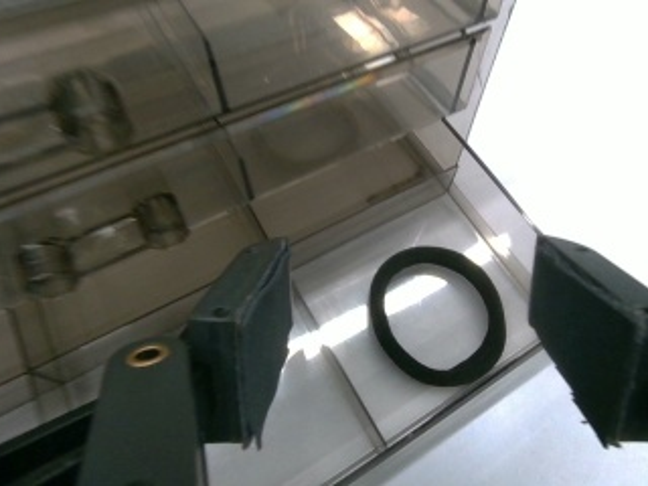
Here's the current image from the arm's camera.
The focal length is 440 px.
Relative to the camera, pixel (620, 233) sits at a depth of 16.4 cm.
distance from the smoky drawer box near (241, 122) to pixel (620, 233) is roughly 15.2 cm
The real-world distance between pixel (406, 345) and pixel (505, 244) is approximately 5.7 cm.
